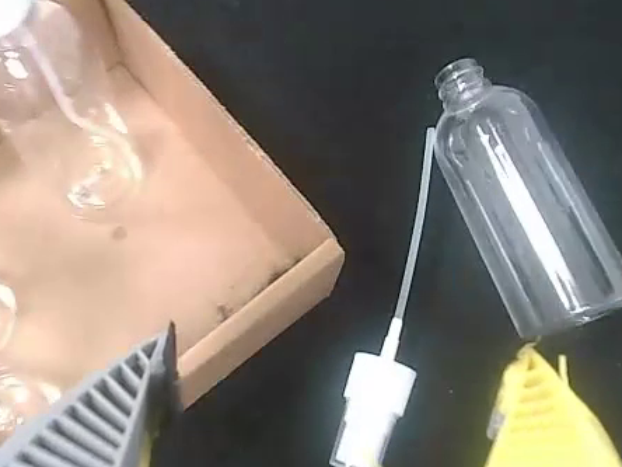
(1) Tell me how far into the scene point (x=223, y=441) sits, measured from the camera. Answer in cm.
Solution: 24.4 cm
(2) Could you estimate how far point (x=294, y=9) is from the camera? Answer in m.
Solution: 0.333 m
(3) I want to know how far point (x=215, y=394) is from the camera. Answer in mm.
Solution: 252 mm
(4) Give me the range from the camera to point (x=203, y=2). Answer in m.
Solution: 0.335 m
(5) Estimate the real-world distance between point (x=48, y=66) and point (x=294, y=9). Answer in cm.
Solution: 16.4 cm
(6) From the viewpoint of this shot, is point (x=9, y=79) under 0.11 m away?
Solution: no
